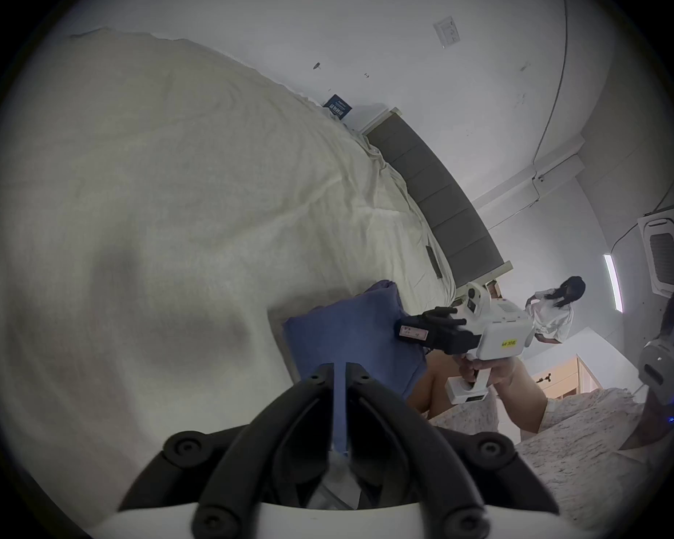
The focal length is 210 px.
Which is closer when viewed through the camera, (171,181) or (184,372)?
(184,372)

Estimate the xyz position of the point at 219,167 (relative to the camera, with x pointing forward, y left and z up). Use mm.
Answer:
(214, 147, 129)

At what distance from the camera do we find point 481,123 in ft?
4.70

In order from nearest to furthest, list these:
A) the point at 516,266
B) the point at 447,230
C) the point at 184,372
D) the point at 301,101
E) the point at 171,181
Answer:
the point at 184,372 → the point at 171,181 → the point at 301,101 → the point at 447,230 → the point at 516,266

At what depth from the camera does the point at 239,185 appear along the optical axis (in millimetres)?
228

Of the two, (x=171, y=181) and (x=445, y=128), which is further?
(x=445, y=128)

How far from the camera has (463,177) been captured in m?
2.50

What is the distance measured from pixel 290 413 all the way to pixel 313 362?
0.379 ft

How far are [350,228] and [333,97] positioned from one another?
40.88 inches

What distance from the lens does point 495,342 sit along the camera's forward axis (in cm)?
22.4

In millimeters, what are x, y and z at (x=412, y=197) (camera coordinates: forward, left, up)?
(1018, -401, 385)

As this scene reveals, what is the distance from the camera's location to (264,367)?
159 mm

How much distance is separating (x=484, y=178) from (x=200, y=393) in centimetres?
404.9

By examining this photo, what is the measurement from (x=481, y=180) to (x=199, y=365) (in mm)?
4007

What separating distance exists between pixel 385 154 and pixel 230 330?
125.7 centimetres

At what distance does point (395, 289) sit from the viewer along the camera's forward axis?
12.96 inches

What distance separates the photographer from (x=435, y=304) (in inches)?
25.36

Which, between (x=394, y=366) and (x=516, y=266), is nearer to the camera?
(x=394, y=366)

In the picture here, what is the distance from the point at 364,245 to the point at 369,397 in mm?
364

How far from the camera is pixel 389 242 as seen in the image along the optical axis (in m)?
0.54

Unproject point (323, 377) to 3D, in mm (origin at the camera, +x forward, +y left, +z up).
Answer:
(88, 6, -50)

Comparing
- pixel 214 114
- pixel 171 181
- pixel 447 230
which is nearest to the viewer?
pixel 171 181

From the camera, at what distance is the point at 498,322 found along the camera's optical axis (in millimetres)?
220
